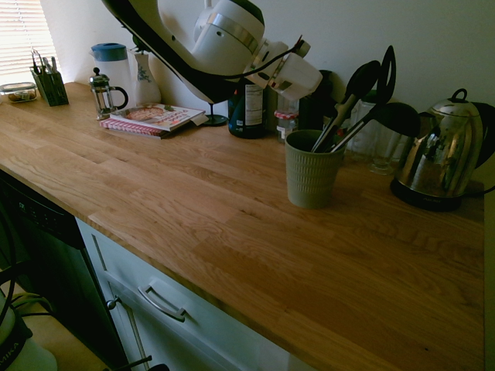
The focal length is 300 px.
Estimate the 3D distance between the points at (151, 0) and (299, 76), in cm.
26.7
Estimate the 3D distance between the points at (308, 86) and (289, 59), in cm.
6.0
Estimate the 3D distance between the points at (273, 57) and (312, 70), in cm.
7.4
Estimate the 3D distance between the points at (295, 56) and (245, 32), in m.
0.10
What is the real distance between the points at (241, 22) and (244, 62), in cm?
6.2
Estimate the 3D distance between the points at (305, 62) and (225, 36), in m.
0.15
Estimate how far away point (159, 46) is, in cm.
43.3
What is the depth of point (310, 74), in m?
0.54
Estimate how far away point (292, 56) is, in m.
0.54
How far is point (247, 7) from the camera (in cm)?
48.5
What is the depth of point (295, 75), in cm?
54.0
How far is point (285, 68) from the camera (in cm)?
54.2
